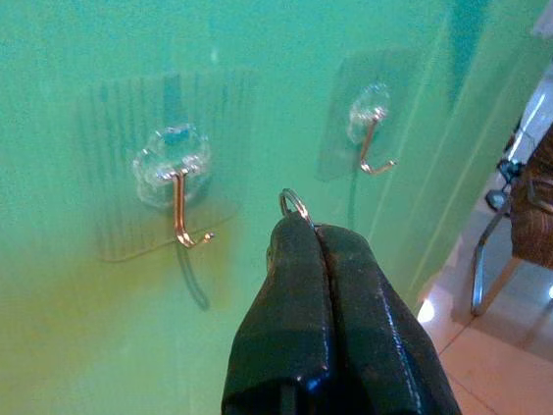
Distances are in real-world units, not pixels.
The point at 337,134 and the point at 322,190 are 2.9 centimeters apart.
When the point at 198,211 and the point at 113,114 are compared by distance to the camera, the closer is the point at 113,114.
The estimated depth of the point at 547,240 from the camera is 103.4 centimeters.
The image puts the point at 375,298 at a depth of 6.6 centimeters.
